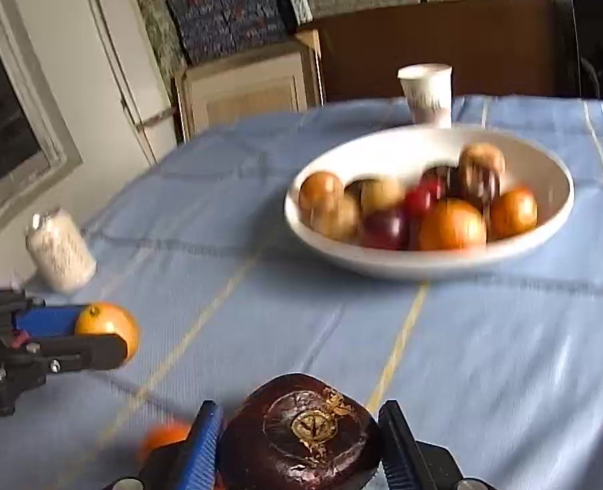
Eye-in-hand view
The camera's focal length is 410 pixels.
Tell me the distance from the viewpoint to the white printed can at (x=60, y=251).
16.0 in from the camera.

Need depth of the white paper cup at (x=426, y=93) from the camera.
The depth is 19.7 in.

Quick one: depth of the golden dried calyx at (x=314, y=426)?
Approximately 4.1 in.

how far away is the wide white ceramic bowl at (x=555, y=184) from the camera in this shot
I'd estimate 12.2 in.

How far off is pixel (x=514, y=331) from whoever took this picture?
It's about 9.1 in away.

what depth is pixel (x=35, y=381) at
The camera is 5.9 in from pixel (x=35, y=381).

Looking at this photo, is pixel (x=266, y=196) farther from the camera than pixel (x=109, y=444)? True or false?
True

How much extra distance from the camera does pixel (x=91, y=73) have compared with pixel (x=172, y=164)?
It's 26.5 in deeper.

